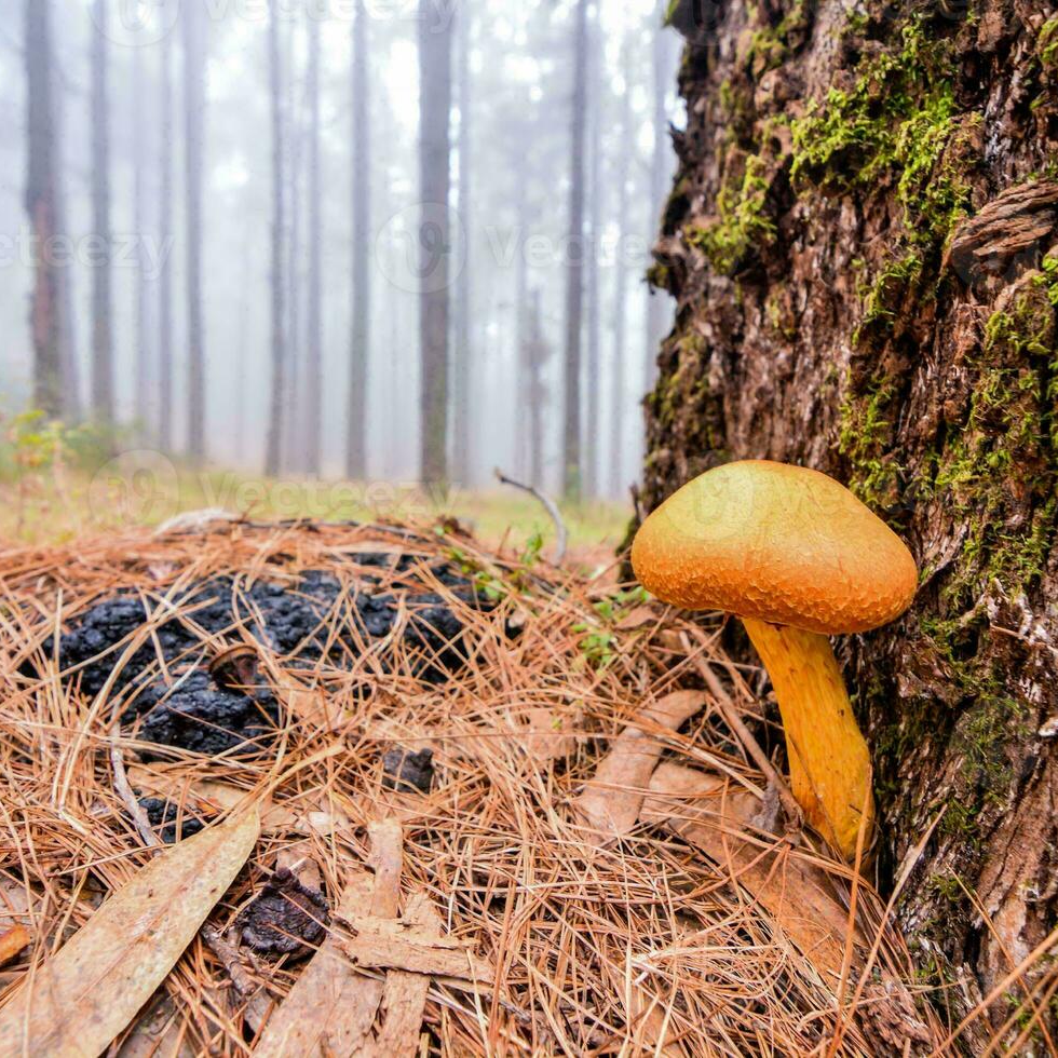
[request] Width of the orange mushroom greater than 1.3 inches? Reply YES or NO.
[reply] YES.
